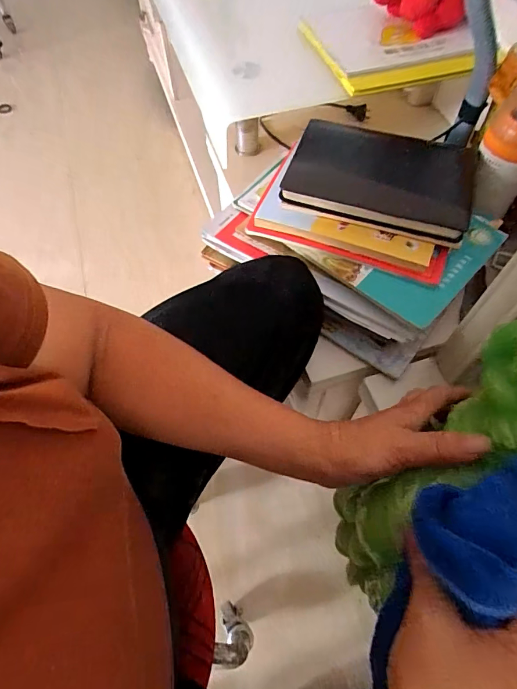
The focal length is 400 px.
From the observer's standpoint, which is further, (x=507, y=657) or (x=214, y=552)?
(x=214, y=552)

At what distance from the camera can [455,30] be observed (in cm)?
60.0

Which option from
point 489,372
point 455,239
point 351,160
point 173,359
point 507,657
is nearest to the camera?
point 507,657

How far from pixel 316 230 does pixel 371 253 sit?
2.70 inches

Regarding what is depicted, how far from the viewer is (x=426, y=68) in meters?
0.565

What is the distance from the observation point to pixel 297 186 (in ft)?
1.520

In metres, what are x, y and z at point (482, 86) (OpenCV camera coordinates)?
(0.286, -0.330, 0.517)

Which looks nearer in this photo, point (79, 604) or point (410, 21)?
point (79, 604)

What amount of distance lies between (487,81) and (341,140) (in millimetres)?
201

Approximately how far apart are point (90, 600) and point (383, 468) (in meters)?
0.202

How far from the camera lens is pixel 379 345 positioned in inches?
19.66

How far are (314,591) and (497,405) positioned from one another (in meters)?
0.543

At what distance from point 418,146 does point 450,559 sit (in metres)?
0.482

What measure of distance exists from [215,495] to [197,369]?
0.498 meters

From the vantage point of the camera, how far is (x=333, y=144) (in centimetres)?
51.0

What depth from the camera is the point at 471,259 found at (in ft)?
1.510

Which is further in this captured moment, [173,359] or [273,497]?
[273,497]

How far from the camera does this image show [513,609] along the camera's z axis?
21.0 centimetres

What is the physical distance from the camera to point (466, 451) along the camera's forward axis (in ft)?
0.915

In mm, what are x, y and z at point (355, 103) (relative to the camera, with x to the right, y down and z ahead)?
(178, -443, 743)

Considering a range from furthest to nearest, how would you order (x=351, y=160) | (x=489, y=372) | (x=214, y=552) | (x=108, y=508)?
(x=214, y=552), (x=351, y=160), (x=489, y=372), (x=108, y=508)

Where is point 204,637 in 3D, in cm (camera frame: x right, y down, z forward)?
(-5.6, 30.4, 42.0)

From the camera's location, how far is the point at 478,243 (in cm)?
47.7
